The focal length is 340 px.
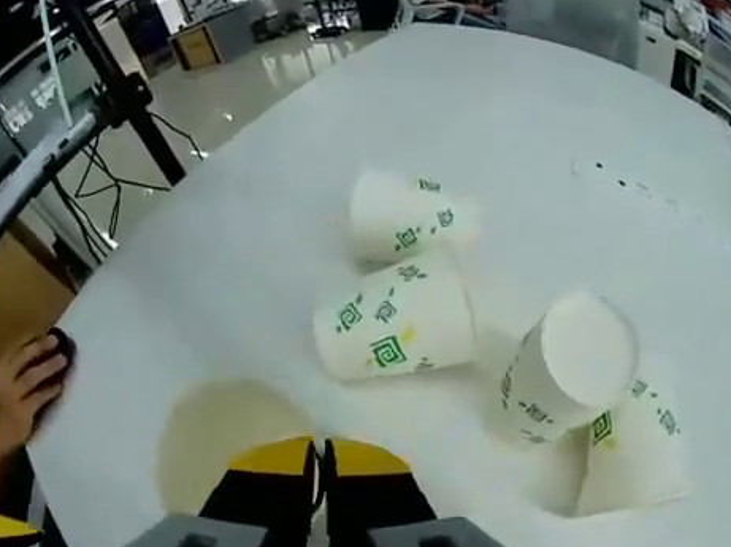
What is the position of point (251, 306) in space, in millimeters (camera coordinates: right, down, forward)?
(-90, 27, 251)

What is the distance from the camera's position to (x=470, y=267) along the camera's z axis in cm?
24.6

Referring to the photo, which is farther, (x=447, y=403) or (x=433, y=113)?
(x=433, y=113)

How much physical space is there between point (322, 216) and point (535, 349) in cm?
22.4

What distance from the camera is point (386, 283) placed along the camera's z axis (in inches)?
6.91

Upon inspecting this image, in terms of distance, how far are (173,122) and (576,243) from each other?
3.320 m

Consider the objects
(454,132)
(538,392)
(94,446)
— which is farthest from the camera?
(454,132)

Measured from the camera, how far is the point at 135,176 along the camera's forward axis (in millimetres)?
2078

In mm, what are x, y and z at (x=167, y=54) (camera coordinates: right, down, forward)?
(-3344, -3974, 4185)

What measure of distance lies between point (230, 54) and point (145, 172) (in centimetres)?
261.2

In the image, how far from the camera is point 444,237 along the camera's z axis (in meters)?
0.205

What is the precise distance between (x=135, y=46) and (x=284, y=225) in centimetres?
655.0

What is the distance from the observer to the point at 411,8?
140.6cm

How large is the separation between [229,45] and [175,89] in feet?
3.120

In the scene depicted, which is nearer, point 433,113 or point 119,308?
point 119,308

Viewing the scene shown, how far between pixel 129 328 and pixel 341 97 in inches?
16.98

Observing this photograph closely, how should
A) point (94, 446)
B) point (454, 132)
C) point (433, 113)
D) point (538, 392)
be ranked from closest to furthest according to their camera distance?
point (538, 392) → point (94, 446) → point (454, 132) → point (433, 113)

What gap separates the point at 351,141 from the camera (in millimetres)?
373

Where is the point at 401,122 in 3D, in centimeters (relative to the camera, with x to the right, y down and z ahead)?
(5.0, -18.7, 38.6)

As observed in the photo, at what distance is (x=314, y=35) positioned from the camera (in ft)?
11.574

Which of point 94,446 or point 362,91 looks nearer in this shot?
point 94,446

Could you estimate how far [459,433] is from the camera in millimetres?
176

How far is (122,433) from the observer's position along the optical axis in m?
0.191
